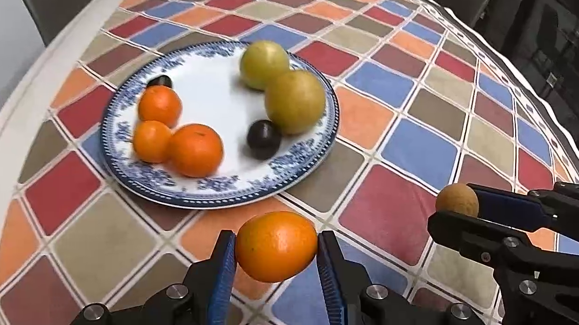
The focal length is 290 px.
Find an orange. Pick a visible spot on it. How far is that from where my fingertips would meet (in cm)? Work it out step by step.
Where the fingertips would meet: pixel (276, 240), depth ≈ 13.1 cm
Orange: pixel (275, 243), depth ≈ 10.9 cm
Ahead = object depth − fingertip depth = 10.9 − 13.1 = -2.2 cm
Right of the fingertips ≈ 0.0 cm
Down from the fingertips ≈ -0.4 cm
Distance = √(ahead² + right² + down²) = √((-2.2)² + 0.0² + (-0.4)²) = 2.2 cm
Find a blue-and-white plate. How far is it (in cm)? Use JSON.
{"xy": [203, 71], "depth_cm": 29.1}
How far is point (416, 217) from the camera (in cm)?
19.9
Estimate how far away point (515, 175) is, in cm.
23.1
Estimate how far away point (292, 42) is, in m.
0.35
